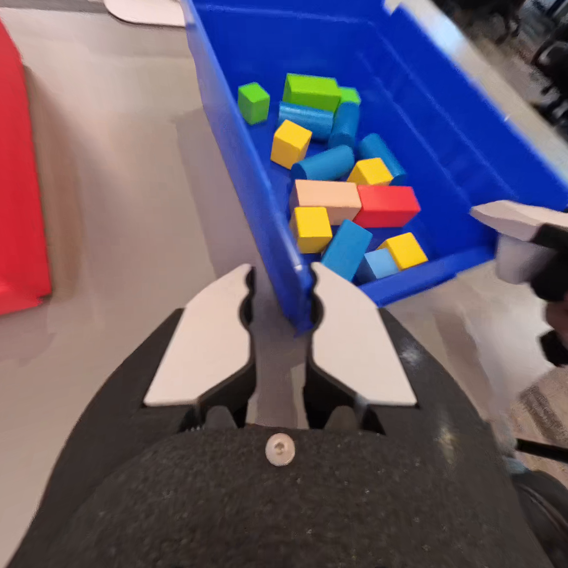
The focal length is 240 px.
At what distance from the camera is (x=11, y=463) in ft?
0.446

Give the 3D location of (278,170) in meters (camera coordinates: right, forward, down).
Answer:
(-0.006, 0.255, -0.122)

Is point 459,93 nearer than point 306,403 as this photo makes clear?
No

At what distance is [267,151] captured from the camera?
10.28 inches

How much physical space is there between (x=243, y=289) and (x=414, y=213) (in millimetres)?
208

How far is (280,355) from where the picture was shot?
0.191 metres

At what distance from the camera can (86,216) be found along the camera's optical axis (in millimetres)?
198

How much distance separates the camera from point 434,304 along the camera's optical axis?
0.242m

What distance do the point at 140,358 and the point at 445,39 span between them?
0.765 m

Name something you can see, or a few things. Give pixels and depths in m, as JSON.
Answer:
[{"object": "grey table", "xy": [123, 184], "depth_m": 0.216}]

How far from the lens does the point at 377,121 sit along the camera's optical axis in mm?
277

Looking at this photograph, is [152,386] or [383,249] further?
[383,249]

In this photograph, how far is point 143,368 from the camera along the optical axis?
0.070 metres

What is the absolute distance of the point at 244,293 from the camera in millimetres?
101

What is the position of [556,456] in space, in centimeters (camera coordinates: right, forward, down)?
(57.6, 50.3, 36.4)

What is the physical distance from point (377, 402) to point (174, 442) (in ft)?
0.159

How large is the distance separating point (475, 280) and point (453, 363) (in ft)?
0.346
